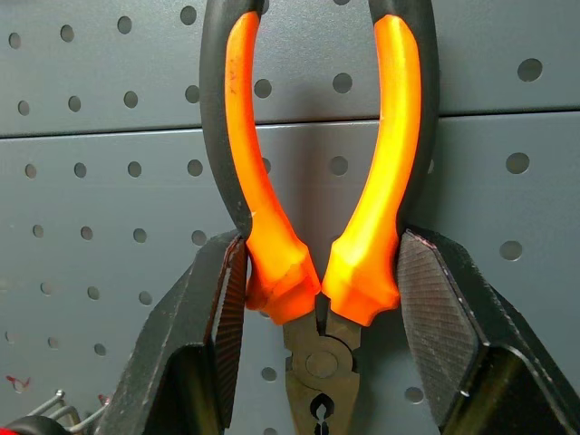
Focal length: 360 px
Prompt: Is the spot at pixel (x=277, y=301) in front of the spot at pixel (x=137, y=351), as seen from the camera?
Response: no

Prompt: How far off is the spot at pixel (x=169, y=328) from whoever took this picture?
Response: 6.3 centimeters

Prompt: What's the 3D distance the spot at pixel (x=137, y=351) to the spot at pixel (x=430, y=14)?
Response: 9.0 centimeters

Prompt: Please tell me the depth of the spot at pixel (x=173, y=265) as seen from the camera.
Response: 13.0 centimeters

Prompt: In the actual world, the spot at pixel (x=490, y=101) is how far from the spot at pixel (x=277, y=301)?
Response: 7.9 centimeters

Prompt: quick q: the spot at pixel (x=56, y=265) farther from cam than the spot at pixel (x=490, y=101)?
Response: yes

